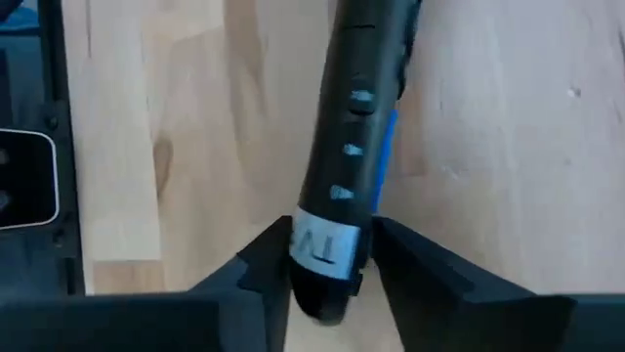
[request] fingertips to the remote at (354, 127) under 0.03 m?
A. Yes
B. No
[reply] B
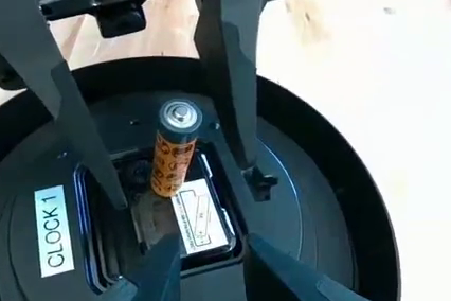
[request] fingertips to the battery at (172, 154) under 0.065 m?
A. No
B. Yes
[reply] B
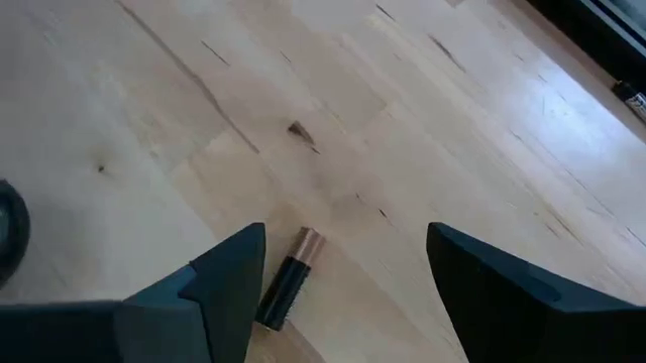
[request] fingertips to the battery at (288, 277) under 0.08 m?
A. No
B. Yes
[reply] B
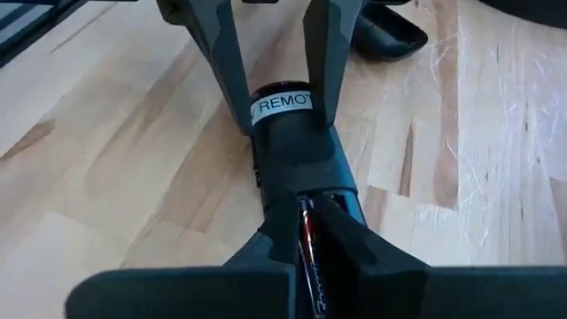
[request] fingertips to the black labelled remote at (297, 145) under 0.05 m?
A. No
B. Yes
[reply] B
